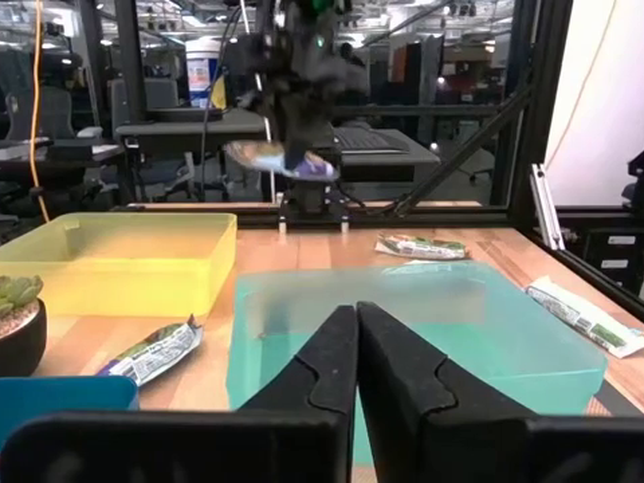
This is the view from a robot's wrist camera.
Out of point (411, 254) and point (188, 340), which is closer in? Pretty sure it's point (188, 340).
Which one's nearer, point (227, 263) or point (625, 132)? Pretty sure it's point (227, 263).
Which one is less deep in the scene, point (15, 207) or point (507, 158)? Point (507, 158) is closer to the camera.
